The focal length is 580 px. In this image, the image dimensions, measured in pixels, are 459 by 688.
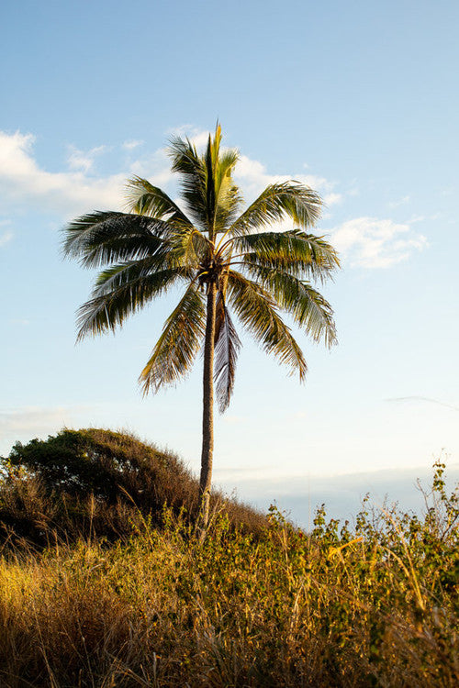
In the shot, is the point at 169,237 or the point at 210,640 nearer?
the point at 210,640

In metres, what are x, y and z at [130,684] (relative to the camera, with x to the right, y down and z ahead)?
(-0.70, 2.43, 4.16)

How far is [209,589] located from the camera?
4879mm

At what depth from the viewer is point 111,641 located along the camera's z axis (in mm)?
4676

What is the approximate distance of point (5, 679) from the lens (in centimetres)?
457

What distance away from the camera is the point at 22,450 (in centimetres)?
1719

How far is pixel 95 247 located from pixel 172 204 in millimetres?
2413

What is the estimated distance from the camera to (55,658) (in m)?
4.61

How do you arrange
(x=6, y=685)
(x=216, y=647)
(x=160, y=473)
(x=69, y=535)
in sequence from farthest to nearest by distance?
(x=160, y=473) > (x=69, y=535) > (x=6, y=685) > (x=216, y=647)

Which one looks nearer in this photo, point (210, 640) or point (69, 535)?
point (210, 640)

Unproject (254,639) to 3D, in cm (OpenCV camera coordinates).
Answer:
(16, 191, 376)

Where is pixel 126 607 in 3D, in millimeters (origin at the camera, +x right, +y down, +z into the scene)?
(-882, 2253, 4984)

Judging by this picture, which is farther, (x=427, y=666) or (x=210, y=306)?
(x=210, y=306)

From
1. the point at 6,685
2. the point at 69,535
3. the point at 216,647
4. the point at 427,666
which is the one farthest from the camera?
the point at 69,535

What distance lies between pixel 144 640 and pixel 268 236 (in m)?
11.8

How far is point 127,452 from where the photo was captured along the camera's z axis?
57.6 feet

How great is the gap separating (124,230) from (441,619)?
1387 centimetres

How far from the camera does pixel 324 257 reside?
50.1 ft

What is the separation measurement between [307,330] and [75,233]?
21.7 ft

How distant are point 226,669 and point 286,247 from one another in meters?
12.4

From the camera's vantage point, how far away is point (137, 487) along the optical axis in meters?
16.2

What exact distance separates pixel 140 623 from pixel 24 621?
144cm

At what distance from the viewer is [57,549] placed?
679 cm
